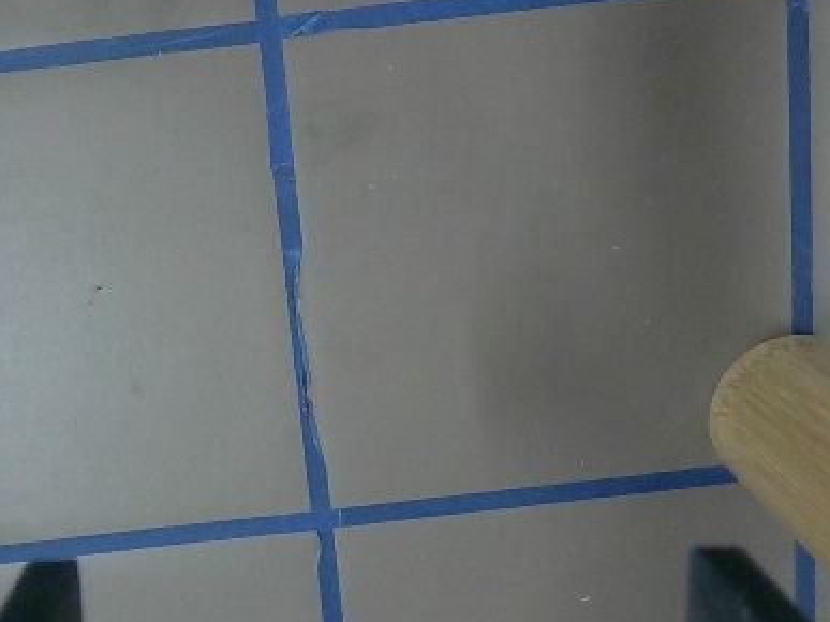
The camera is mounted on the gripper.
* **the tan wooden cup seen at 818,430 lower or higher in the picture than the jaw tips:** Higher.
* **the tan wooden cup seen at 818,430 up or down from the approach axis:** Down.
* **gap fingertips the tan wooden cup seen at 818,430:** 31.1 centimetres.
